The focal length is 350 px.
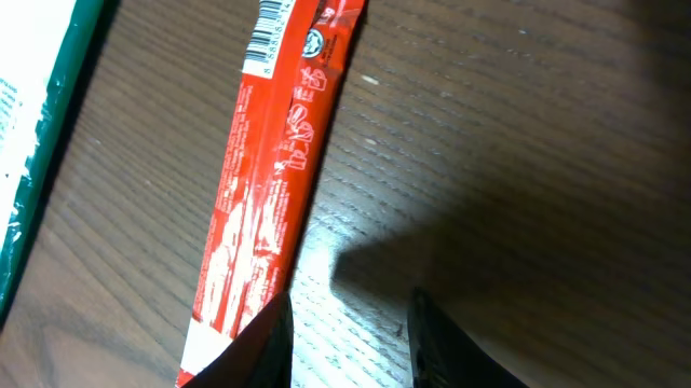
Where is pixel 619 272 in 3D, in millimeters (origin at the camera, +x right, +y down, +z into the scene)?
(68, 20, 85)

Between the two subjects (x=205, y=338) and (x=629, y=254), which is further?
(x=205, y=338)

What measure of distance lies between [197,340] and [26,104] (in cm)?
11.6

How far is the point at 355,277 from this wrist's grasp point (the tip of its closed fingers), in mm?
17

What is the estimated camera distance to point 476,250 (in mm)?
96

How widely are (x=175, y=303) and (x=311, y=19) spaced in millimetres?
114

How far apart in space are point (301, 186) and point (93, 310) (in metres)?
0.12

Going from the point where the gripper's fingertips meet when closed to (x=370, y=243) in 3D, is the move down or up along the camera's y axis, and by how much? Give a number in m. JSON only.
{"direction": "up", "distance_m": 0.019}

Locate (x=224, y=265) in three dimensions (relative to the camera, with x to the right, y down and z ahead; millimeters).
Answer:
(-38, 24, 113)

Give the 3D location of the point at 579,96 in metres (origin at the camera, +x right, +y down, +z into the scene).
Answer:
(0.058, -0.023, 0.085)

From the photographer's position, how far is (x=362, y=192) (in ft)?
0.35

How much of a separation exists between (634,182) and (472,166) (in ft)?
0.12

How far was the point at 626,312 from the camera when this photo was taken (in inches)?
3.34

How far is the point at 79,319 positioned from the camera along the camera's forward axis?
15.8 cm

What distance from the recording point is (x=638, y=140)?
0.08m

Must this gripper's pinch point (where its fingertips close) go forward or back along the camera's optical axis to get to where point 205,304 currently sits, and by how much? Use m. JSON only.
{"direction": "forward", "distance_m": 0.022}

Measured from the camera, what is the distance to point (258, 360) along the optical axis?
0.07m

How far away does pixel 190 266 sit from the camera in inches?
5.19

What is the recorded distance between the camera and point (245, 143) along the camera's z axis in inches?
4.18

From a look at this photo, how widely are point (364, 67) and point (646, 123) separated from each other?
0.233ft

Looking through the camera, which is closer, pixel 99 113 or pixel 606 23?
pixel 606 23

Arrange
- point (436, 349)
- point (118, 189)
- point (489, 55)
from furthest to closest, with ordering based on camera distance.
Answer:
point (118, 189)
point (489, 55)
point (436, 349)

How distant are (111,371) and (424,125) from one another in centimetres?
16.7

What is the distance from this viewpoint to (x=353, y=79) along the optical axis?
0.341 ft

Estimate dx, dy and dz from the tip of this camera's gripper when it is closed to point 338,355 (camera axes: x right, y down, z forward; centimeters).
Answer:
(-0.1, 1.8, 1.8)

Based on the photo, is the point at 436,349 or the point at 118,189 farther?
the point at 118,189

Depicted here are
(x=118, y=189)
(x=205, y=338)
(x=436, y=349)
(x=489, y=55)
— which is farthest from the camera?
(x=118, y=189)
